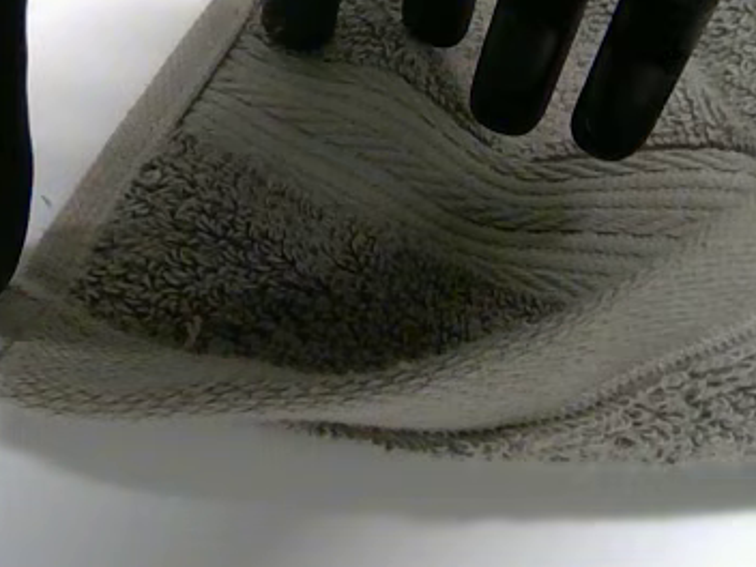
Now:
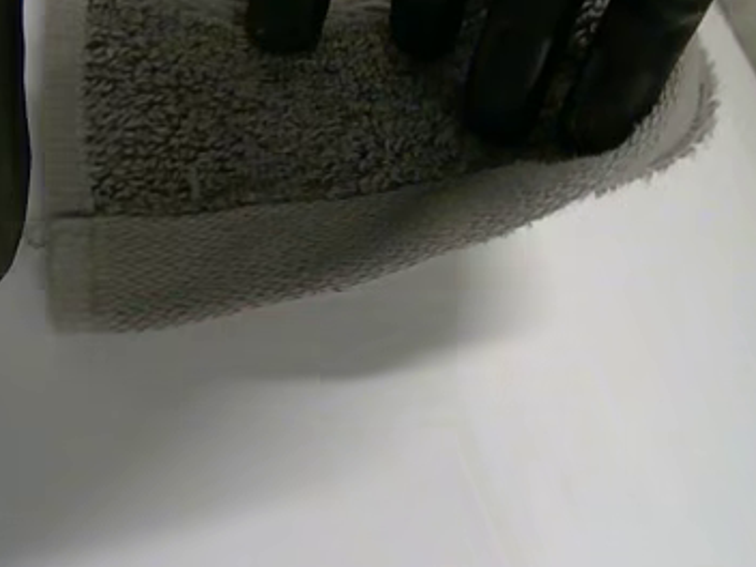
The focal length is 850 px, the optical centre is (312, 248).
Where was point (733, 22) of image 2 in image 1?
out of view
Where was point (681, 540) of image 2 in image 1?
out of view
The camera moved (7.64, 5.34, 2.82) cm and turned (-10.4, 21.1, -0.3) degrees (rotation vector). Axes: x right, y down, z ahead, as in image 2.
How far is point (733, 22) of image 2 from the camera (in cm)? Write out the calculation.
Same point in image 1: out of view, so can't triangulate
Depth by eye ≈ 66.6 cm
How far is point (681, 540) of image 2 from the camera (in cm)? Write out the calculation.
Same point in image 1: out of view, so can't triangulate
Depth by eye ≈ 33.0 cm
